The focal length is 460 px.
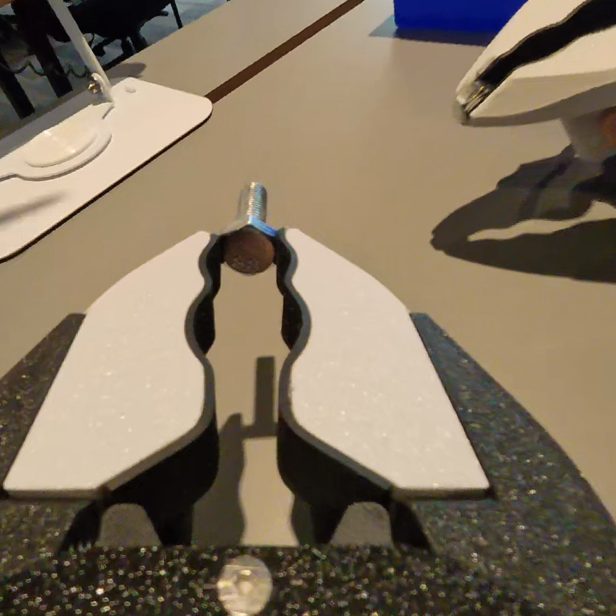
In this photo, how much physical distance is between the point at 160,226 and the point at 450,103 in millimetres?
219

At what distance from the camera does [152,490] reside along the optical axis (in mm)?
66

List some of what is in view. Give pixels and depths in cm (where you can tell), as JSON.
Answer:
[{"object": "grey table", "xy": [489, 334], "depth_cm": 21.0}, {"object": "bolt", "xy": [252, 211]}]

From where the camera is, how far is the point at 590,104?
0.180 metres

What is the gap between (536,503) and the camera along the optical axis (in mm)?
69

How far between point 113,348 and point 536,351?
0.175 metres

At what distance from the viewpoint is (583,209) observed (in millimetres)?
249

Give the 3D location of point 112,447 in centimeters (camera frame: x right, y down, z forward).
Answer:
(-3.0, 2.1, 6.7)

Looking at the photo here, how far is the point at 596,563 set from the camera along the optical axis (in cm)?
6.4

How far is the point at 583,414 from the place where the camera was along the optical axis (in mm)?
185

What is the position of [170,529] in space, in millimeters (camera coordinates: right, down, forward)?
(-53, 81, 169)

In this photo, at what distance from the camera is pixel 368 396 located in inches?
3.20

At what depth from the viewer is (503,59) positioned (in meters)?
0.191

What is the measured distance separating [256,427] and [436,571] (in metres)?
0.142
